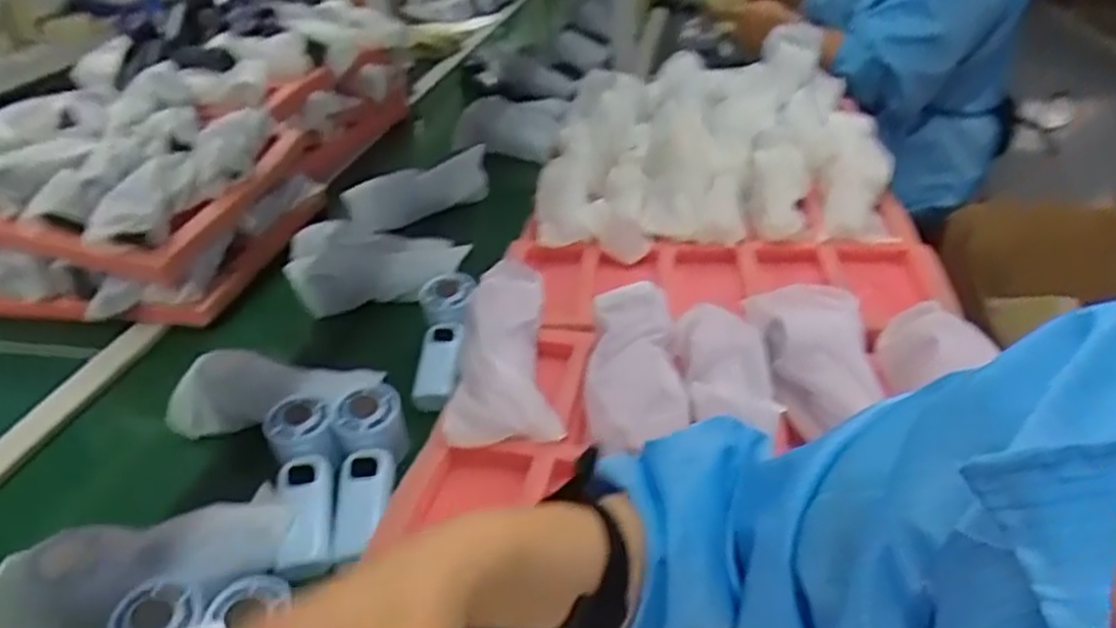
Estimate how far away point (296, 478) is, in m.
0.556
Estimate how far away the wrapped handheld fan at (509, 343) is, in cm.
63.8
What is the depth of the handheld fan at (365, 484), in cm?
58.6
